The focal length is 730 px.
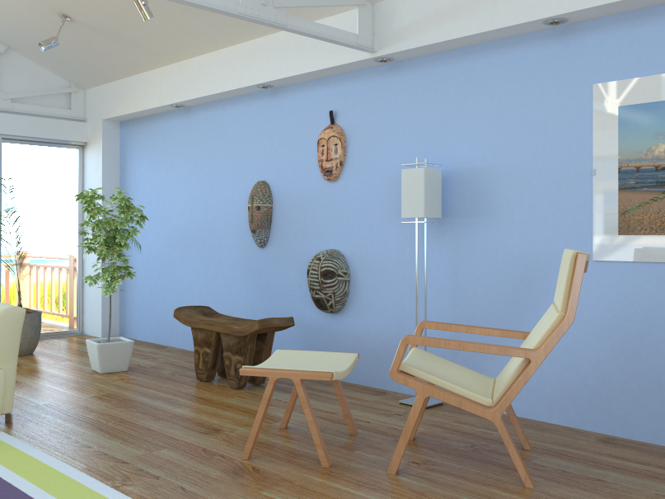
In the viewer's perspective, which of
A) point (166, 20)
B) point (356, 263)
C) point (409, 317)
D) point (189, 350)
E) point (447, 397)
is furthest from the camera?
point (189, 350)

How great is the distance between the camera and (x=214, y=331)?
5.07 metres

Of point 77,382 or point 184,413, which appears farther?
point 77,382

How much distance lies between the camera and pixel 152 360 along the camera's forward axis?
19.8ft

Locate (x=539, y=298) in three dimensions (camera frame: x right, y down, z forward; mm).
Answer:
(1163, 273, 4188)

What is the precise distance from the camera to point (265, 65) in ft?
18.0

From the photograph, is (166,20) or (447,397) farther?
(166,20)

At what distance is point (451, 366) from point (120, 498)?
5.47 ft

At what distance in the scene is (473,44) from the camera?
176 inches

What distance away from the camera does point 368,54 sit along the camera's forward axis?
188 inches

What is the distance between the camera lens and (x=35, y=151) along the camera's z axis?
7.18 metres

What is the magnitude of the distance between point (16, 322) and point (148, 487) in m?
1.47

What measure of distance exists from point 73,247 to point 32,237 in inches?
17.7

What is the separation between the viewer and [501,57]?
4.33 metres

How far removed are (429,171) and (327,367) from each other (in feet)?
4.87

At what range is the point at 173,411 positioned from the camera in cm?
429

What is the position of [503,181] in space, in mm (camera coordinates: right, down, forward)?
(999, -402, 4333)

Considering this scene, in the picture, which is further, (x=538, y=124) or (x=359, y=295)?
(x=359, y=295)

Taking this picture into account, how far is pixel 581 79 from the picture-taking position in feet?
13.1

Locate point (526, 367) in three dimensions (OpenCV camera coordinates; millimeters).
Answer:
(814, 495, 3135)

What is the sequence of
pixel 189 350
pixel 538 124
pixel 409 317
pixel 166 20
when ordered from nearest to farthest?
pixel 538 124, pixel 409 317, pixel 166 20, pixel 189 350

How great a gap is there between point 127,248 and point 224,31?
187 cm

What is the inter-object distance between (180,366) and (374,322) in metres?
1.71
